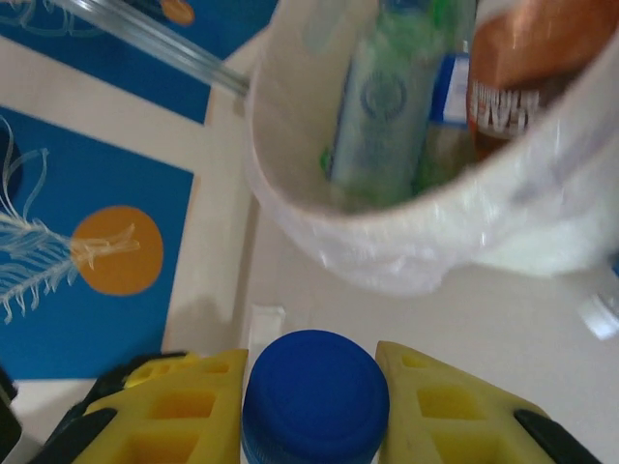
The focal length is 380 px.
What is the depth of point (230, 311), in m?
0.829
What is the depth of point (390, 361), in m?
0.083
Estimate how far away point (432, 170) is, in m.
0.244
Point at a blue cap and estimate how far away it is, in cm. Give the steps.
Location: (316, 396)
Endpoints: (246, 397), (388, 397)
Apparent size = 388 - 246 = 142 px
Physical size ≈ 2.8 cm
Depth = focal length * physical size / apparent size = 380 * 2.8 / 142 = 7.5 cm
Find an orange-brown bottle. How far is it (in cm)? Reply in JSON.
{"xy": [534, 45], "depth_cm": 15.4}
